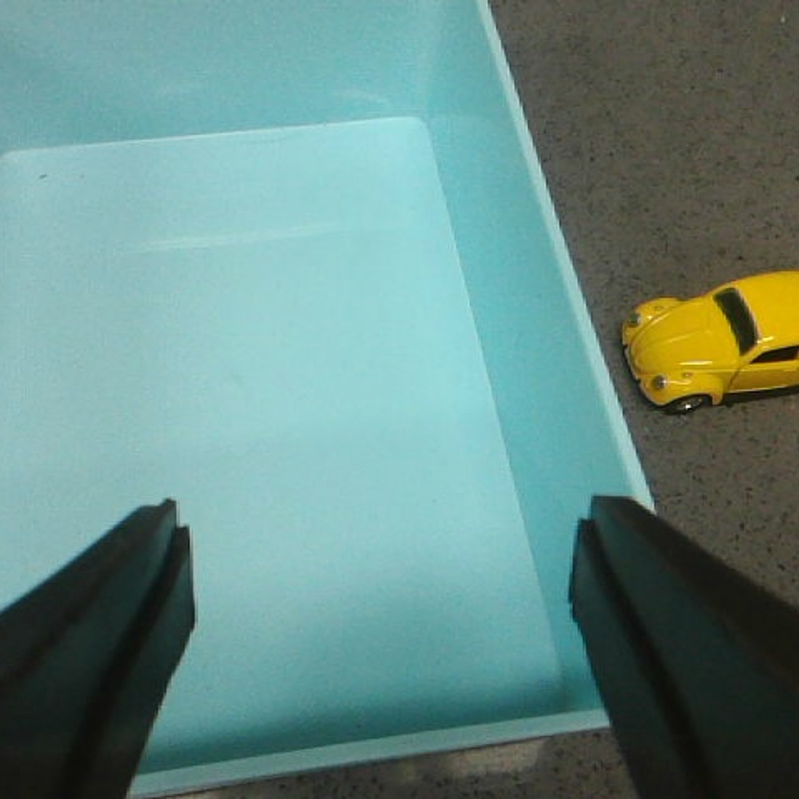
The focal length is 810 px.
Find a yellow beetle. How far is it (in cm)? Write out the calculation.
Location: (769, 332)
Edges: (741, 280), (758, 392)
Apparent size = √((758 - 741)² + (392 - 280)²) = 113 px
True size ≈ 4.7 cm
Distance = focal length · true size / apparent size = 810 · 4.7 / 113 = 33.7 cm
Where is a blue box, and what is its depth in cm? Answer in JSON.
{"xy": [225, 258], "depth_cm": 37.6}
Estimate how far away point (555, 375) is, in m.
0.261
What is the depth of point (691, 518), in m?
0.319
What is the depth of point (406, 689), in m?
0.284
